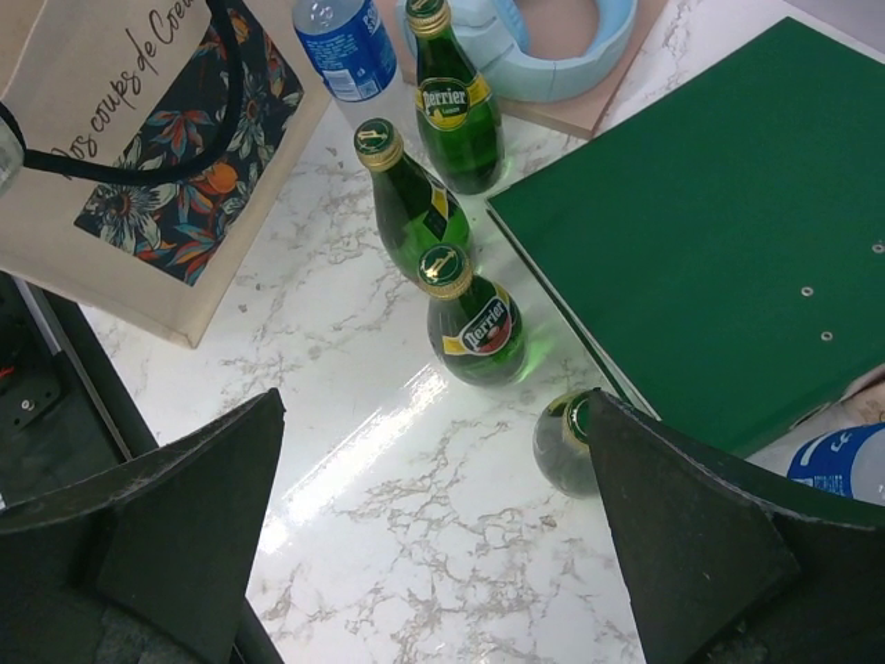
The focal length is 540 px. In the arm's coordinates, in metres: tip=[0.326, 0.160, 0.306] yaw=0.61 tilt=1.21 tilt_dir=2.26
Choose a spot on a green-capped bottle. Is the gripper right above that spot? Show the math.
Green-capped bottle: pixel (459, 116)
Spot straight below the gripper: (513, 483)
Offset right in the image ≈ -0.018 m
Offset up in the image ≈ 0.255 m
Image right, in the arm's axes = (cos(yaw), sin(yaw)) = (cos(0.61), sin(0.61)) = (0.820, 0.573)
Image up, in the arm's axes = (-sin(yaw), cos(yaw)) = (-0.573, 0.820)
Move = offset right · image right + offset up · image up = -0.018 · (0.820, 0.573) + 0.255 · (-0.573, 0.820) = (-0.161, 0.199) m
Goal = tip + move = (0.326, 0.160) + (-0.161, 0.199) = (0.165, 0.359) m
Length of the move = √((-0.161)² + 0.199²) = 0.256 m
Lined up (within 0.02 m)? 0.256 ≥ 0.02, so no
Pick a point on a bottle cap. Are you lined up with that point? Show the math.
Bottle cap: pixel (444, 266)
Spot straight below the gripper: (513, 483)
Offset right in the image ≈ -0.016 m
Offset up in the image ≈ 0.096 m
Image right, in the arm's axes = (cos(yaw), sin(yaw)) = (cos(0.61), sin(0.61)) = (0.820, 0.573)
Image up, in the arm's axes = (-sin(yaw), cos(yaw)) = (-0.573, 0.820)
Move = offset right · image right + offset up · image up = -0.016 · (0.820, 0.573) + 0.096 · (-0.573, 0.820) = (-0.068, 0.070) m
Goal = tip + move = (0.326, 0.160) + (-0.068, 0.070) = (0.258, 0.230) m
Length of the move = √((-0.068)² + 0.070²) = 0.098 m
Lined up (within 0.02 m)? 0.098 ≥ 0.02, so no
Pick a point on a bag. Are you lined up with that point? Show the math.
Bag: pixel (125, 83)
Spot straight below the gripper: (513, 483)
Offset right in the image ≈ -0.243 m
Offset up in the image ≈ 0.260 m
Image right, in the arm's axes = (cos(yaw), sin(yaw)) = (cos(0.61), sin(0.61)) = (0.820, 0.573)
Image up, in the arm's axes = (-sin(yaw), cos(yaw)) = (-0.573, 0.820)
Move = offset right · image right + offset up · image up = -0.243 · (0.820, 0.573) + 0.260 · (-0.573, 0.820) = (-0.348, 0.074) m
Goal = tip + move = (0.326, 0.160) + (-0.348, 0.074) = (-0.022, 0.234) m
Length of the move = √((-0.348)² + 0.074²) = 0.356 m
Lined up (within 0.02 m)? 0.356 ≥ 0.02, so no
